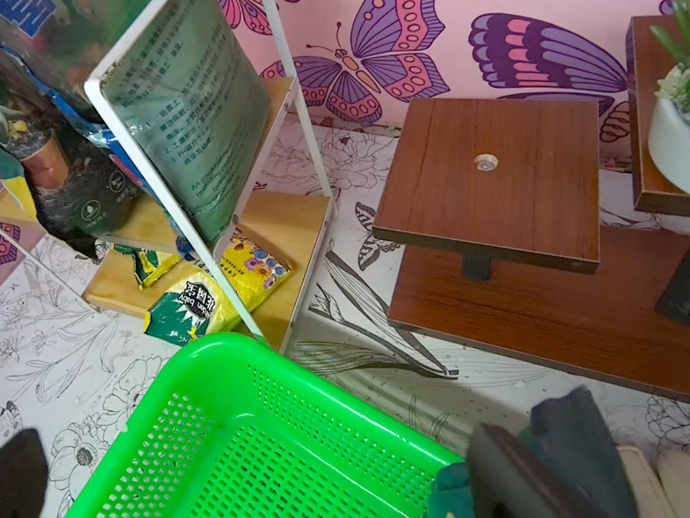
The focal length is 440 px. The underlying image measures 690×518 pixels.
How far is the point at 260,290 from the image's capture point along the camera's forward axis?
47.7 centimetres

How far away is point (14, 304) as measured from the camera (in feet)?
1.971

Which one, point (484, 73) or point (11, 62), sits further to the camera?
point (484, 73)

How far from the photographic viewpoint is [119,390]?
51.0 centimetres

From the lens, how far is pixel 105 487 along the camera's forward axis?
14.31 inches

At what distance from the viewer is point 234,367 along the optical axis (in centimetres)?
42.3

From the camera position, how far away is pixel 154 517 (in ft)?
1.360

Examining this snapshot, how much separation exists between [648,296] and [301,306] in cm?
32.7

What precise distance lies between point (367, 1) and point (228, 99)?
0.333 metres

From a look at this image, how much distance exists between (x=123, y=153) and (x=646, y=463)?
434 mm

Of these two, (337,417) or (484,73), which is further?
(484,73)

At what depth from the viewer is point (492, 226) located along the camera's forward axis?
0.353 metres

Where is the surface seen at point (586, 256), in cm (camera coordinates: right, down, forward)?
(15.3, -0.4, 33.1)

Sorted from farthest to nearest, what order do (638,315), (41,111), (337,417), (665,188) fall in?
(638,315) → (337,417) → (665,188) → (41,111)

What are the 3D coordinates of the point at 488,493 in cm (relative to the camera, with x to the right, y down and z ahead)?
(2.8, 4.4, 10.6)

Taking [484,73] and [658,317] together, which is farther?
[484,73]

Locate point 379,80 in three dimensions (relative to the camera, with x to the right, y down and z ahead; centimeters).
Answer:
(4.5, -23.5, 62.4)

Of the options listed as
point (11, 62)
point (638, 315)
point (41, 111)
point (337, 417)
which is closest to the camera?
point (11, 62)

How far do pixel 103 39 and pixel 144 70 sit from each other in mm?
28

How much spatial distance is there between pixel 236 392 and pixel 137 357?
167mm

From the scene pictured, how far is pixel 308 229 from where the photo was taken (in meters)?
0.539

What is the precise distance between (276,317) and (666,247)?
1.248 ft

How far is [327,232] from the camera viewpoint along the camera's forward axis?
22.84 inches
